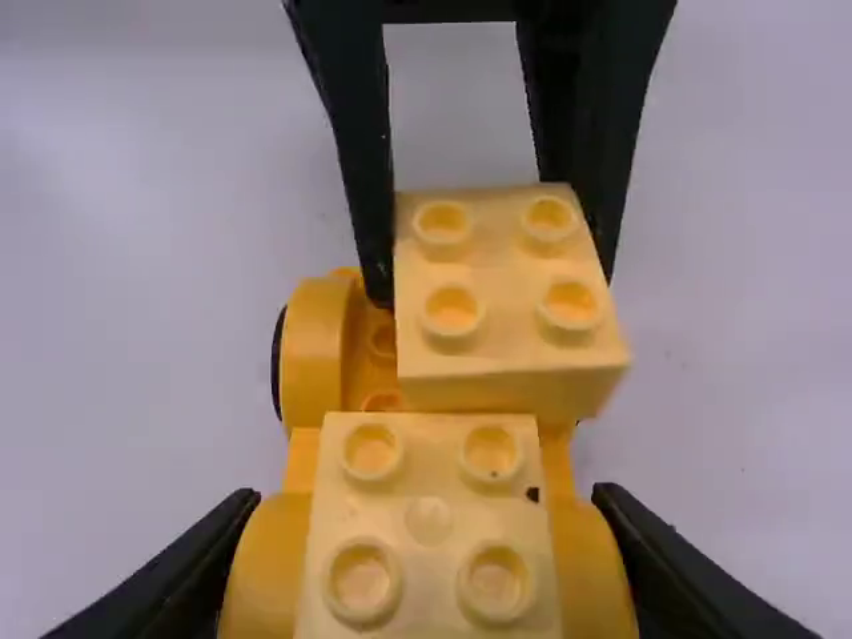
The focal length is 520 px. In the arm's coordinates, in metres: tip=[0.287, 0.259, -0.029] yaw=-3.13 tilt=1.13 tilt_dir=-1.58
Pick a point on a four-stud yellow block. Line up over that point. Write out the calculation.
Four-stud yellow block: pixel (503, 286)
Where the gripper would land: (431, 517)
Offset right in the picture ≈ 0.010 m
Offset up in the picture ≈ 0.024 m
Picture right, in the arm's axes = (cos(yaw), sin(yaw)) = (cos(-3.13), sin(-3.13)) = (-1.000, -0.012)
Picture up, in the arm's axes = (-sin(yaw), cos(yaw)) = (0.012, -1.000)
Move = offset right × picture right + offset up × picture up = 0.010 × (-1.000, -0.012) + 0.024 × (0.012, -1.000) = (-0.010, -0.024) m
Goal = tip + move = (0.287, 0.259) + (-0.010, -0.024) = (0.277, 0.235) m
Length of the move = √((-0.010)² + (-0.024)²) = 0.026 m
Already lined up (within 0.02 m)? 0.026 ≥ 0.02, so no
